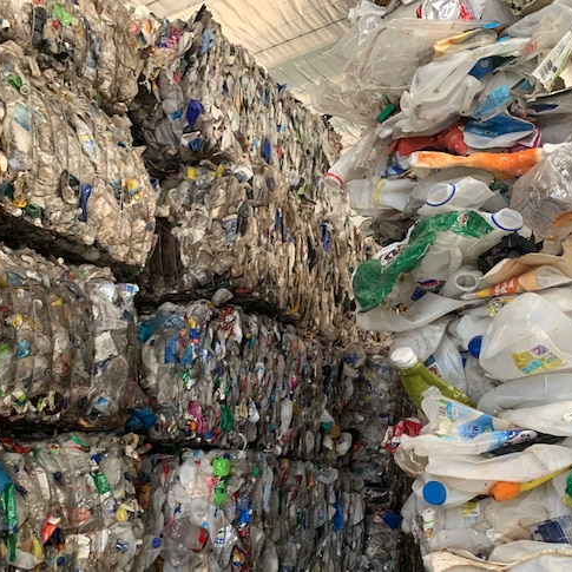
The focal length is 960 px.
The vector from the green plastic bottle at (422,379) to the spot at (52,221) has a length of 0.68 m.
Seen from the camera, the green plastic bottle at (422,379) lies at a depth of 1.66 m.
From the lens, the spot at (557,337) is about 1.48 m away.
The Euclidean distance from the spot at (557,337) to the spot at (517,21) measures 0.60 m.
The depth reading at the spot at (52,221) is 1.58 m.
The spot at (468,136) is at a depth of 1.71 m.
